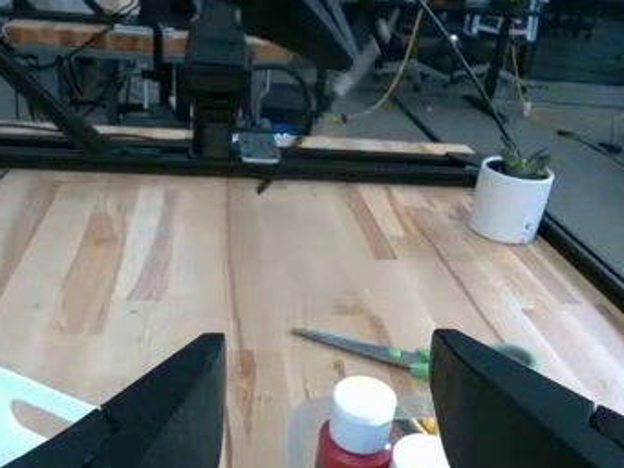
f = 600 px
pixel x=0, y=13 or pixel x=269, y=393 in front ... pixel x=269, y=393
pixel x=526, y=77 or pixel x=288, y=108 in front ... pixel x=288, y=108
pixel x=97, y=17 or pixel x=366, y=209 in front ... pixel x=366, y=209
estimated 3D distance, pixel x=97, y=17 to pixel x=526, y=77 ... 4.15 m
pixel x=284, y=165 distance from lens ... 0.75 m
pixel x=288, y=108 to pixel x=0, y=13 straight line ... 1.10 m
